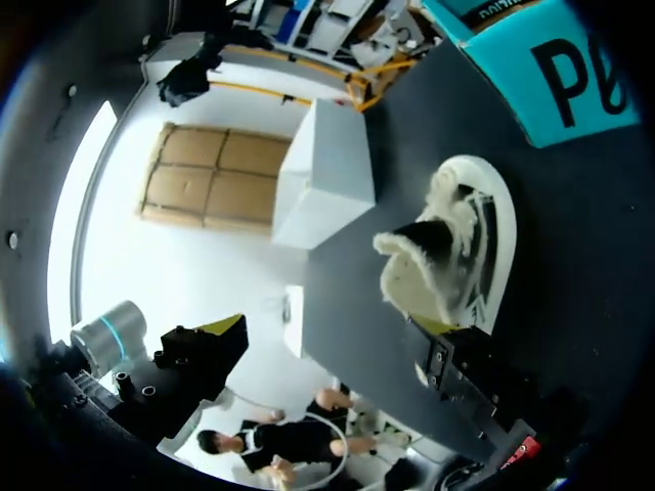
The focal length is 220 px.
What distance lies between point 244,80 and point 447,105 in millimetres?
2085

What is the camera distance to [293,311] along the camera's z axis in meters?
1.319

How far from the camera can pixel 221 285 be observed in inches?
53.75

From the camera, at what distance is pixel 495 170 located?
0.175 meters

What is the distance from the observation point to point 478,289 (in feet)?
0.518

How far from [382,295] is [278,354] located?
4.523ft

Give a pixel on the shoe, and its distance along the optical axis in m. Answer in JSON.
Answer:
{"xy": [450, 257], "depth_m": 0.151}

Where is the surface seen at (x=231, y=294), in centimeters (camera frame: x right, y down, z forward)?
(-67.4, 36.1, 138.4)

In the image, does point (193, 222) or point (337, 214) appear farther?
point (193, 222)

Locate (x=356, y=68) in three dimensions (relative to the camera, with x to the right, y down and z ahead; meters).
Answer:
(0.294, -1.819, 1.715)

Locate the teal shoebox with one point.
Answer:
[558, 73]

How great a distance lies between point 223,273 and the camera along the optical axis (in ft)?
4.543

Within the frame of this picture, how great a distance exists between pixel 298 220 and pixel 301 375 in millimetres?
1468

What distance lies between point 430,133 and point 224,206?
136.0cm

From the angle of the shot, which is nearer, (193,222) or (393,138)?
(393,138)

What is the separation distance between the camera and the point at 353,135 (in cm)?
46.6

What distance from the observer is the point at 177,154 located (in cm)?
124.5

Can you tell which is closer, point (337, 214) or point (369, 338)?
point (369, 338)

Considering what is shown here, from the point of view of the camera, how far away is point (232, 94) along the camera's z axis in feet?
5.091
